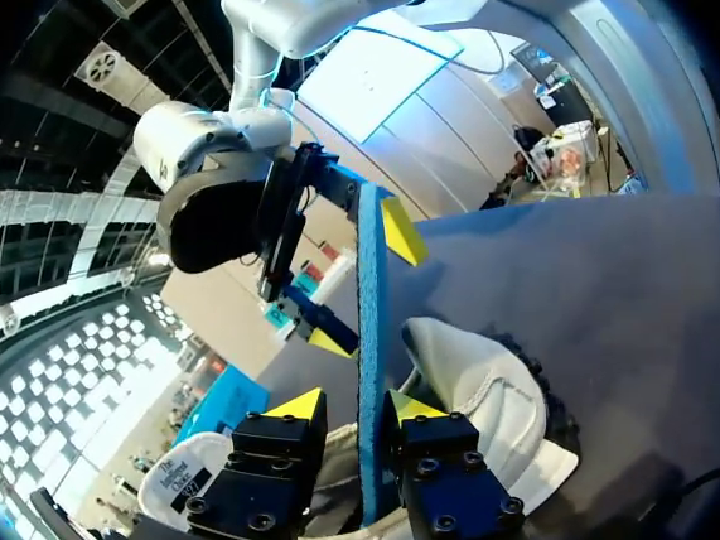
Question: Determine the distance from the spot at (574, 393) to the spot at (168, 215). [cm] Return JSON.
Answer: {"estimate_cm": 28.0}

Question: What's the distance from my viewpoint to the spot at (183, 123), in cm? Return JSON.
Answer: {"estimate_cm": 19.4}

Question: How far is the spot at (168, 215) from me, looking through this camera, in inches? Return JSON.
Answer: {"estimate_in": 5.1}

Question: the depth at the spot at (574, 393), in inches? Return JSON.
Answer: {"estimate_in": 4.6}

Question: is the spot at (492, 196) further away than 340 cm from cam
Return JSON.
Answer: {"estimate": false}

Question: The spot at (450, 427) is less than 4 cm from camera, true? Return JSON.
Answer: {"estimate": false}

